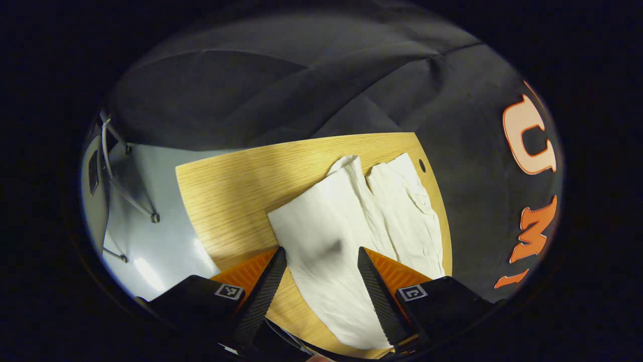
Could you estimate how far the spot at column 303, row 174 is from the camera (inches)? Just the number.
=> 7.5
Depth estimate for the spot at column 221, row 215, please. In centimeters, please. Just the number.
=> 12.4
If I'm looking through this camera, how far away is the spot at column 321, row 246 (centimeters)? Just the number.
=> 16.8
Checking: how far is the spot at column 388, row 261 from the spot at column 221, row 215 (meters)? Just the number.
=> 0.151
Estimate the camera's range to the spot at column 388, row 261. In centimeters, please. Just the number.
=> 10.9
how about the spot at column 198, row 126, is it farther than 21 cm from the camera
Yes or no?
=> yes
